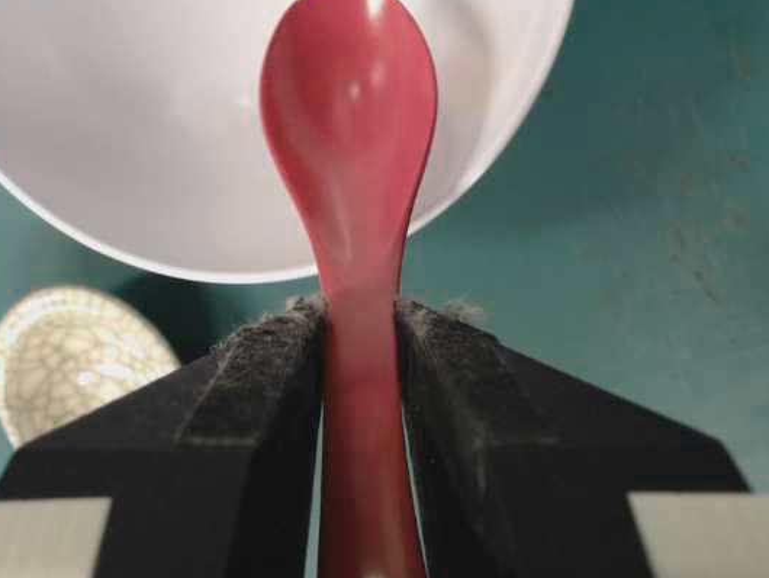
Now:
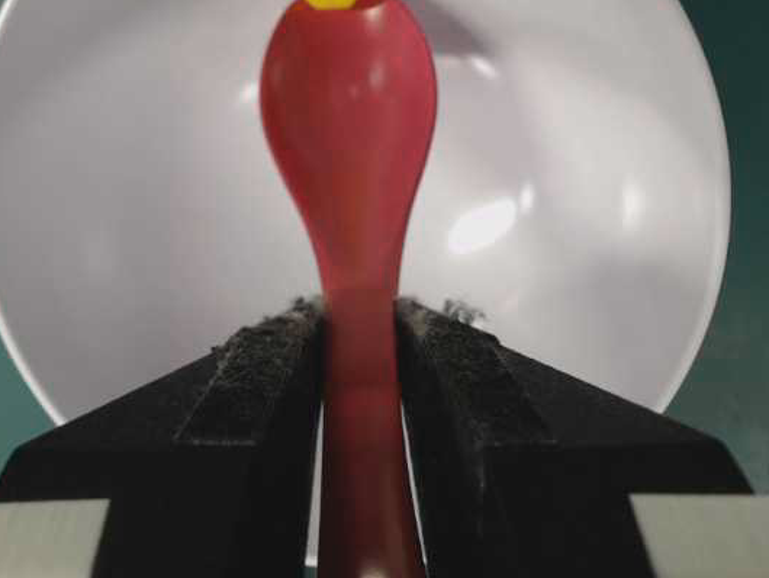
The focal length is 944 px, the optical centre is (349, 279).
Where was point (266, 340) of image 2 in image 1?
on the gripper
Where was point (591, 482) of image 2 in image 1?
on the gripper
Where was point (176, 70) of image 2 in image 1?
out of view
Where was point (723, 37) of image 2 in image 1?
out of view
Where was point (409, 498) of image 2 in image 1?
moved
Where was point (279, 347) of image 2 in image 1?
on the gripper
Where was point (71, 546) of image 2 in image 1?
on the gripper
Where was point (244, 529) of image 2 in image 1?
on the gripper
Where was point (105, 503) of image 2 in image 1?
on the gripper
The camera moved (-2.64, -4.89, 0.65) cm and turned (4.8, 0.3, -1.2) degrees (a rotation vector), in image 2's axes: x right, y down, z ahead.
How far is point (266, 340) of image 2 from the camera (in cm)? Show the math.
Match in image 1: it moves with the camera, so can't triangulate
Depth ≈ 12.6 cm
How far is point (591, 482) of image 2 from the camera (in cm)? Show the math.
Match in image 1: it moves with the camera, so can't triangulate
Depth ≈ 7.8 cm
